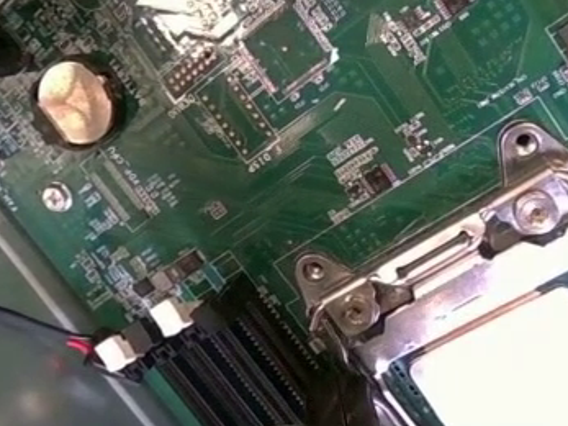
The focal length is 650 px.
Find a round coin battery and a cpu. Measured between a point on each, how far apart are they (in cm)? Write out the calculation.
Round coin battery: at (77, 102), depth: about 15.4 cm
Cpu: at (549, 371), depth: about 14.3 cm
Offset in the image plane: about 12.5 cm
Depth offset = 15.4 - 14.3 = 1.1 cm
Total distance = sqrt(offset in the image plane^2 + depth offset^2) = sqrt(12.5^2 + 1.1^2) = 12.5 cm
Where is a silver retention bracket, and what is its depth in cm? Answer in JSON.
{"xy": [411, 271], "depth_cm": 14.6}
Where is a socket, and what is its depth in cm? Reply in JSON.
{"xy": [518, 189], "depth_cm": 13.5}
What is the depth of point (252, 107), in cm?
14.9
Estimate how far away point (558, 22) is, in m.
0.126
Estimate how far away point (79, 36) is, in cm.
15.4
